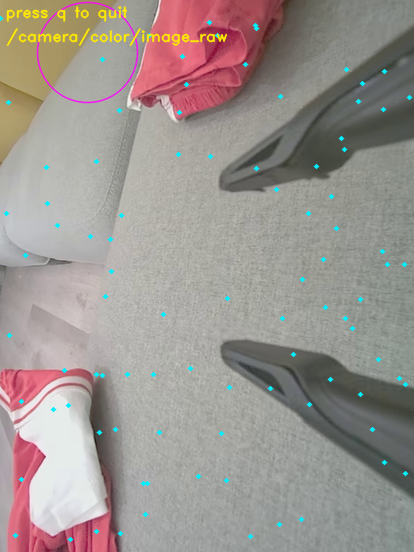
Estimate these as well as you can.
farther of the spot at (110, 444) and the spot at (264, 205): The spot at (110, 444).
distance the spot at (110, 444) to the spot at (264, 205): 9.3 inches.
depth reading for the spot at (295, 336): 7.5 inches.
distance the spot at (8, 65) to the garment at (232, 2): 57.5 inches.
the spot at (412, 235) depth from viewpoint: 6.2 inches.
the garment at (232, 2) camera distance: 7.9 inches.
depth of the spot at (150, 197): 13.7 inches.
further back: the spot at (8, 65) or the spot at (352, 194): The spot at (8, 65).
